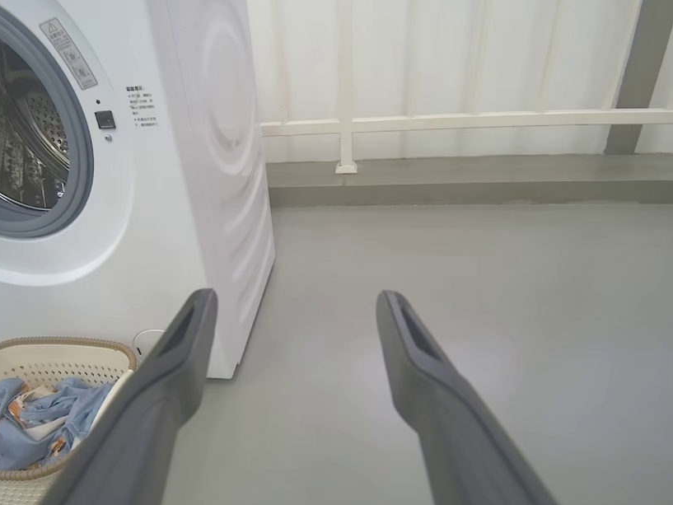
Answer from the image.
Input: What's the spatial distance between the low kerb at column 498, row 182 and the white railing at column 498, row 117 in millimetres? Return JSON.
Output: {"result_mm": 205}
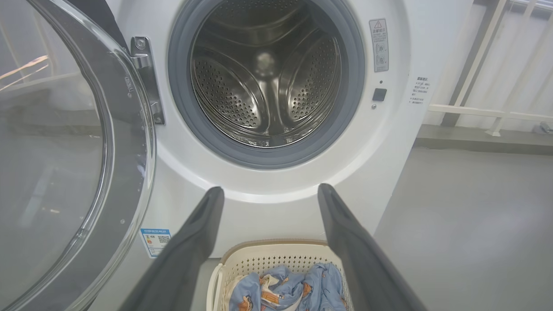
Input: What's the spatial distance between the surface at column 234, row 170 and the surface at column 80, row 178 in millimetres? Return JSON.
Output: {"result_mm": 254}
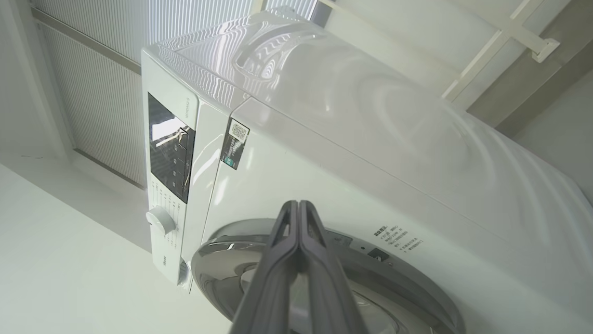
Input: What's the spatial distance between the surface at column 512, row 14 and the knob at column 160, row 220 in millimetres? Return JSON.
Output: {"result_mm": 1186}
